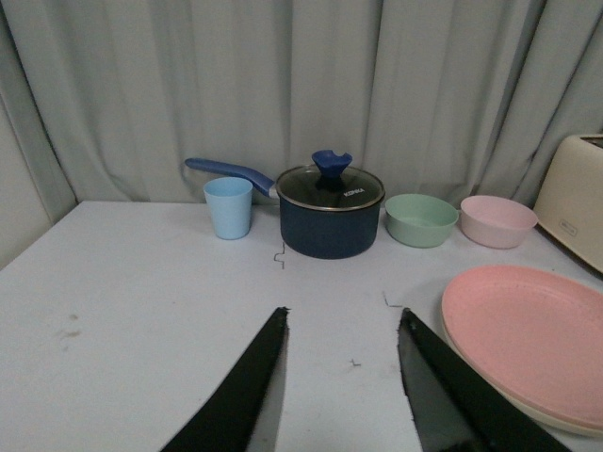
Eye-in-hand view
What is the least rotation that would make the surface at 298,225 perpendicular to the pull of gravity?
84°
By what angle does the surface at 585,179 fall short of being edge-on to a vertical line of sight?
2°
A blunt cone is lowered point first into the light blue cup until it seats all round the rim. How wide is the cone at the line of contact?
68 millimeters
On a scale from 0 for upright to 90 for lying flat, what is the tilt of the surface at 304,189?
85°
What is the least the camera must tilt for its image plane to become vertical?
30°
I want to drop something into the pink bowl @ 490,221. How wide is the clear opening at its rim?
112 millimeters
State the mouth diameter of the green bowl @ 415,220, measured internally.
111 millimeters
